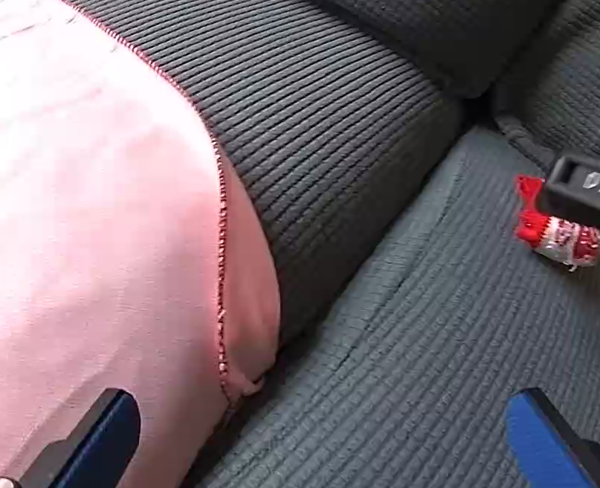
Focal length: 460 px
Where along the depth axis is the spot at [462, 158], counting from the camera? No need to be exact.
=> Roughly 0.33 m.
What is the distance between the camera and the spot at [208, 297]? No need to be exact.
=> It's about 0.18 m away.
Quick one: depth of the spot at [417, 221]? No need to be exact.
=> 0.28 m from the camera.
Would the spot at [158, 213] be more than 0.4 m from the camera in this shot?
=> No
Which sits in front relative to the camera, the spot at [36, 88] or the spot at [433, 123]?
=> It's the spot at [36, 88].
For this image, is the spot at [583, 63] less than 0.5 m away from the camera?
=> Yes
